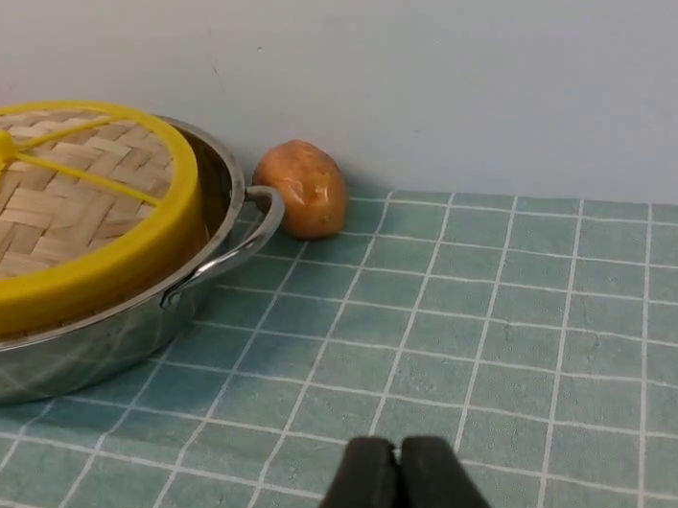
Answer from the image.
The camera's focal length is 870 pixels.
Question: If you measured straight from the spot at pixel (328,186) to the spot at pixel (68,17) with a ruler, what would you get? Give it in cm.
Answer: Roughly 24.6 cm.

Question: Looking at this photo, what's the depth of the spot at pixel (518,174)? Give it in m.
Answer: Roughly 0.645 m from the viewpoint.

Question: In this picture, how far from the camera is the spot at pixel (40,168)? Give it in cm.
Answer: Maybe 54.2 cm.

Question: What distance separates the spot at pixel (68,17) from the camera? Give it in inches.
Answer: 26.5 in.

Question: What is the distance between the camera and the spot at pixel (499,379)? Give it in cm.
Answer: Looks like 50.2 cm.

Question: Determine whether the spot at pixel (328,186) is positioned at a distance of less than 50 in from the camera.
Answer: Yes

